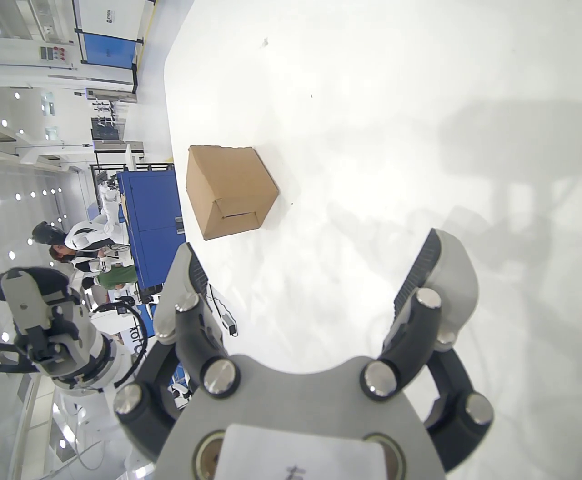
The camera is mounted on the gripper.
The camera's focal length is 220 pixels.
What's the camera depth reading for the table at [363, 91], in millimeters? Answer in a sentence.
The distance between the lens and the table at [363, 91] is 164 mm.
What's the camera depth reading for the carton at [229, 191], in millimeters? Answer in a sentence.
The distance between the lens and the carton at [229, 191] is 229 mm.
What's the camera depth reading for the spot at [458, 96], in millimeters? Answer in a sentence.
The distance between the lens and the spot at [458, 96] is 122 mm.
What's the camera depth reading for the spot at [210, 256], in millimeters? Answer in a sentence.
The distance between the lens and the spot at [210, 256] is 515 mm.
What's the camera depth reading for the spot at [422, 333], in millimeters? Answer in a sentence.
The distance between the lens and the spot at [422, 333] is 68 mm.
